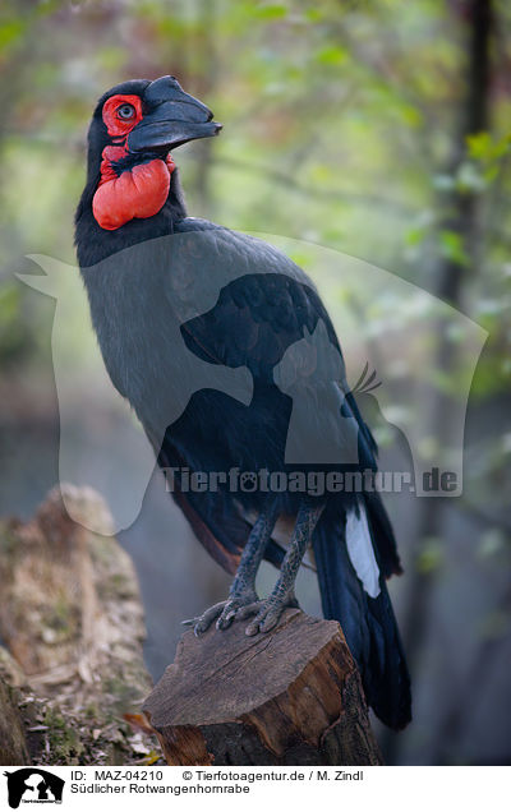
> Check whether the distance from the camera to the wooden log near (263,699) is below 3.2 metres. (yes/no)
Yes
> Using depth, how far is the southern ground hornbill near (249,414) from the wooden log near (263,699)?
Approx. 0.35 metres
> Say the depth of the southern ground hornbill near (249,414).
Approx. 1.40 metres
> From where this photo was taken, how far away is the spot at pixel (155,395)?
Approx. 1.40 metres
